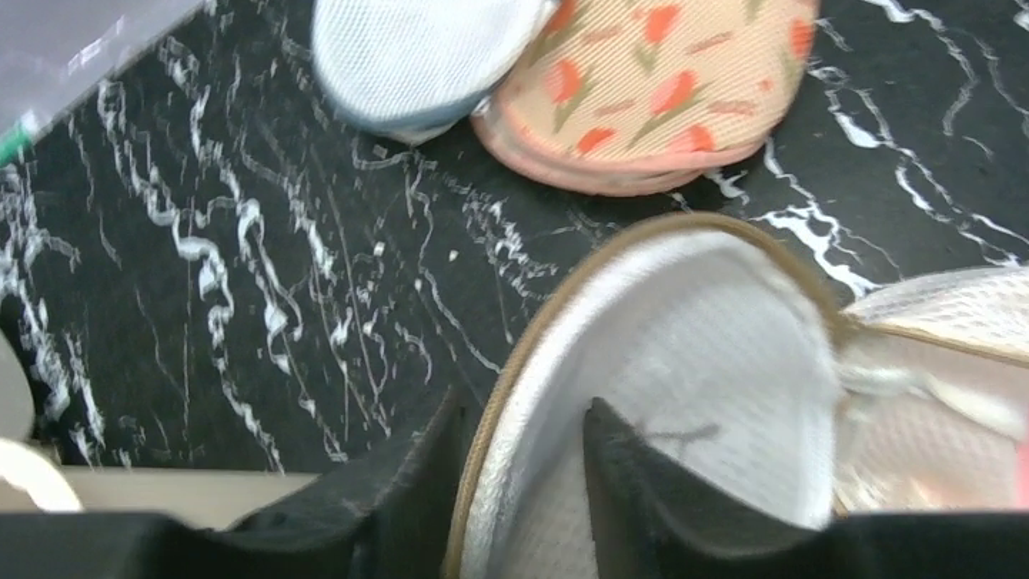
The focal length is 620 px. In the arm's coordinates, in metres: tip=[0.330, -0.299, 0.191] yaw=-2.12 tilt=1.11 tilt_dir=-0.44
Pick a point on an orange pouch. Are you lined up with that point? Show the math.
Orange pouch: pixel (647, 93)
Where the gripper would land if lowered vertically: (605, 438)
Error right in the image ≈ 0.031 m
Error up in the image ≈ 0.170 m
Image right, in the arm's axes = (cos(yaw), sin(yaw)) = (cos(-2.12), sin(-2.12)) = (-0.522, -0.853)
Image up, in the arm's axes = (-sin(yaw), cos(yaw)) = (0.853, -0.522)
Move = error right × image right + error up × image up = 0.031 × (-0.522, -0.853) + 0.170 × (0.853, -0.522) = (0.129, -0.115) m
Target = tip + move = (0.330, -0.299) + (0.129, -0.115) = (0.459, -0.414) m
Distance to move = √(0.129² + (-0.115)²) = 0.173 m
Lined up (within 0.02 m)? 0.173 ≥ 0.02, so no
